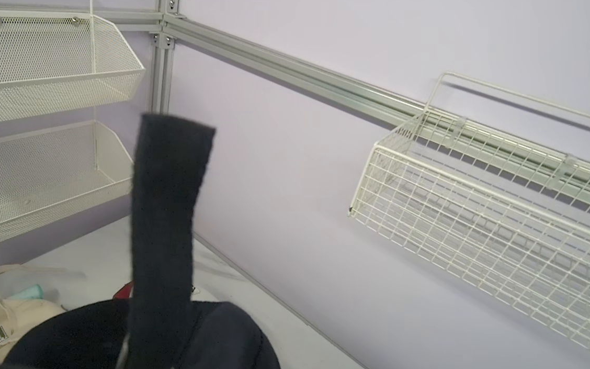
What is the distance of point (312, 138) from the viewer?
0.582 m

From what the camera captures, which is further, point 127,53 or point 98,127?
point 98,127

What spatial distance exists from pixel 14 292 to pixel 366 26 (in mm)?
660

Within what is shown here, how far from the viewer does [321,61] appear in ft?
1.767

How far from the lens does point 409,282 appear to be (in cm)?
57.0

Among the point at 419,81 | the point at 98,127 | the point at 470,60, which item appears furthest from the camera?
the point at 98,127

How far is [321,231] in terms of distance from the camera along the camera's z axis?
2.039 ft

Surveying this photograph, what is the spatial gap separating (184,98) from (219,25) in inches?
6.34

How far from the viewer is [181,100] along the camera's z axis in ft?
2.321

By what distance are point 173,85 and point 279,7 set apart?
0.933 feet

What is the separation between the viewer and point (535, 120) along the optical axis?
1.443 feet

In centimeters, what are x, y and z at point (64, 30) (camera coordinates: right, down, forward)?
(-35.3, -22.3, 48.2)

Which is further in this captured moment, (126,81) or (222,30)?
(222,30)

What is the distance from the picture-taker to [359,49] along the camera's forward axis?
0.507 meters

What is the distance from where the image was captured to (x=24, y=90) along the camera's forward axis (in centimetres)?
34.6

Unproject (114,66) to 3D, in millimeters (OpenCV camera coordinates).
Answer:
(-283, -174, 508)

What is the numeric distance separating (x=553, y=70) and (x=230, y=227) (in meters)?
0.528

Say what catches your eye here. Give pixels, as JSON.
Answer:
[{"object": "cap", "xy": [235, 332]}, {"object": "strap", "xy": [169, 231]}]
